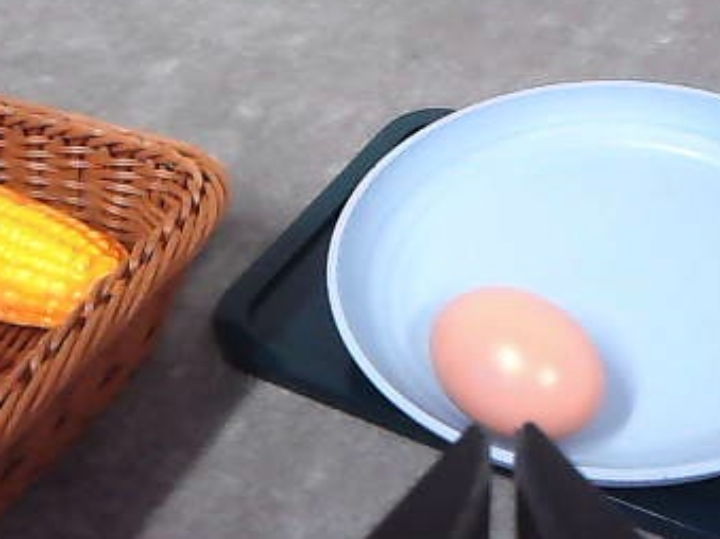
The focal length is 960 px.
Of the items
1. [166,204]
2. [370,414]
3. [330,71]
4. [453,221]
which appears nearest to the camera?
[370,414]

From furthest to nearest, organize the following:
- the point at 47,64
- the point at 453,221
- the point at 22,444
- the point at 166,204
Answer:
the point at 47,64, the point at 453,221, the point at 166,204, the point at 22,444

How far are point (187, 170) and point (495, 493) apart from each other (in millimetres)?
247

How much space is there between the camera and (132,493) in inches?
12.63

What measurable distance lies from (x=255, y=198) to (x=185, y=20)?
6.91 inches

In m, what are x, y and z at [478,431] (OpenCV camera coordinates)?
(0.015, 0.021, 0.122)

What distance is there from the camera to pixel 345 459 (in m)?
0.317

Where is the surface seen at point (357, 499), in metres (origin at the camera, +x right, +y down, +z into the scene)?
(0.000, 0.071, 0.305)

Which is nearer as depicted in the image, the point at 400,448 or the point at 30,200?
the point at 400,448

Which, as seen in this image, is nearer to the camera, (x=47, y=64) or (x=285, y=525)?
(x=285, y=525)

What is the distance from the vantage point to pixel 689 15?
1.610ft

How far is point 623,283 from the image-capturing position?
34.3cm

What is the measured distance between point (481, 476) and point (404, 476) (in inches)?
8.13

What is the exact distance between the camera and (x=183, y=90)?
0.496m

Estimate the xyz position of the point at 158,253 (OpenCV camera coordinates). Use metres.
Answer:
(-0.061, -0.005, 0.308)

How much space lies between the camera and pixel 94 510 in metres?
0.318

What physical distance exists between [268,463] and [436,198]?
12.4cm

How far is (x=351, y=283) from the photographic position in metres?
0.339

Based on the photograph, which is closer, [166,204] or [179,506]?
[179,506]

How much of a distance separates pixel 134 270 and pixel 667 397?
0.565 ft

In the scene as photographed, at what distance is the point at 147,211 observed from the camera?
1.174 feet

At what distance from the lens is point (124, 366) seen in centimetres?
33.7

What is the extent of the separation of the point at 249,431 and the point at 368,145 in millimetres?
150
